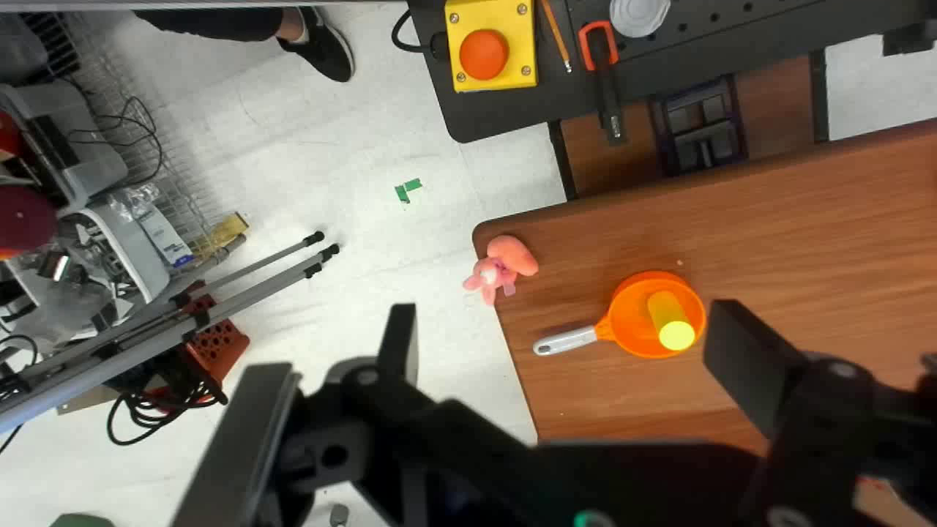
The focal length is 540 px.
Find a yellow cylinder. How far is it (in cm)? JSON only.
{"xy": [669, 322], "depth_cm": 48.6}
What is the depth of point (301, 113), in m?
1.323
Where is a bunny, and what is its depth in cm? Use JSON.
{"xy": [512, 255], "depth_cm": 52.2}
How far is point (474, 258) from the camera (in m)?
1.476
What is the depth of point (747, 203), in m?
0.494
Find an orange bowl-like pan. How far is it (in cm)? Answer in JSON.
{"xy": [637, 345], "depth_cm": 53.9}
